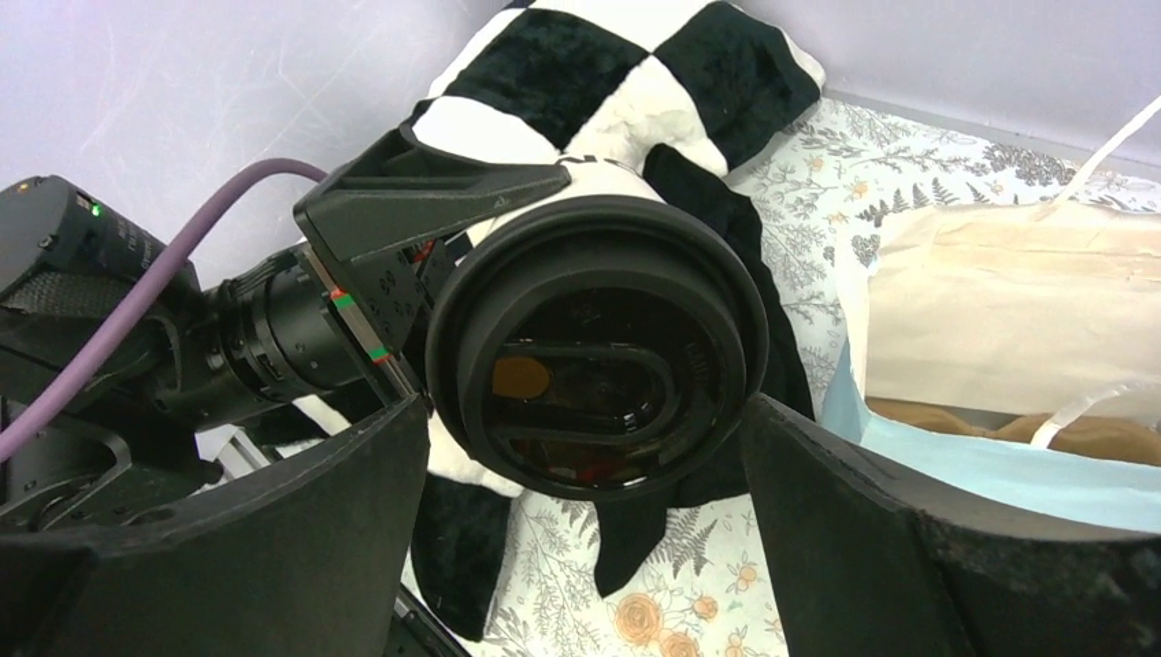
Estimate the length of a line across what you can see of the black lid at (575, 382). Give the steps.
Actual span ≈ 8.3 cm
Edges: (524, 486), (665, 204)
Apparent span = √((665 − 524)² + (486 − 204)²) = 315 px
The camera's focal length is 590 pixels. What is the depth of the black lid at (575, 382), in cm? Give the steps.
Depth = focal length × actual span ÷ apparent span = 590 × 8.3 ÷ 315 = 15.5 cm
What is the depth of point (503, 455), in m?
0.16
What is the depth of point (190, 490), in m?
0.26
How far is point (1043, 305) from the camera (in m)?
0.34
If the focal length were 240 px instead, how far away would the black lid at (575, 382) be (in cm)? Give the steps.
Depth = focal length × actual span ÷ apparent span = 240 × 8.3 ÷ 315 = 6.3 cm
